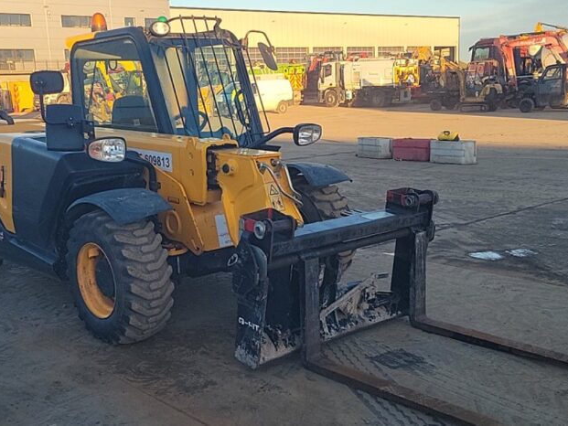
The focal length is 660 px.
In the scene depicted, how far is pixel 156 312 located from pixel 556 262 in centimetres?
432

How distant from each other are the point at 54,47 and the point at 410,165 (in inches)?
1903

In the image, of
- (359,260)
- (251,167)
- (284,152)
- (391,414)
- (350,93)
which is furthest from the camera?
(350,93)

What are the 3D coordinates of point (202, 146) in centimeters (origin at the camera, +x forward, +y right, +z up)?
(479, -59, 48)

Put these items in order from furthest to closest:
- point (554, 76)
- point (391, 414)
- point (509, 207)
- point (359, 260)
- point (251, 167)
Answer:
point (554, 76) > point (509, 207) > point (359, 260) > point (251, 167) > point (391, 414)

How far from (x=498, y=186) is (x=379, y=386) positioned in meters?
8.01

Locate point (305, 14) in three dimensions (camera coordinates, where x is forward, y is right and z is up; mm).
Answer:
(62582, 2088, 18898)

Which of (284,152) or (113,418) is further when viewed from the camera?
(284,152)

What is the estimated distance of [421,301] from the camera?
5064 millimetres

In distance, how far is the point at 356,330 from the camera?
4.89 meters

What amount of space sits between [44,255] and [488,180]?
863cm

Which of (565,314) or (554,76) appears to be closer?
(565,314)

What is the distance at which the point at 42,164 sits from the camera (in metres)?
5.35

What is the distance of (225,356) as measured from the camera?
185 inches

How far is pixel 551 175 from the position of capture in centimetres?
1204

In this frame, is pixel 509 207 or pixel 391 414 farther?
pixel 509 207

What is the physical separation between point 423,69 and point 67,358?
122 feet

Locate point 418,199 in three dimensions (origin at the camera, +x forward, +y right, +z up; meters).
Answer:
(4.82, 0.99, 0.10)

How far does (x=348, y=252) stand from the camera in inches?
211

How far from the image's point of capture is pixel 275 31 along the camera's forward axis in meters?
60.4

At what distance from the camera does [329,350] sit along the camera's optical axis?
15.3 ft

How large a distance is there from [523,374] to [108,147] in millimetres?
3233

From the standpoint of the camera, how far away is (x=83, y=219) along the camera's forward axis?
4.88 m
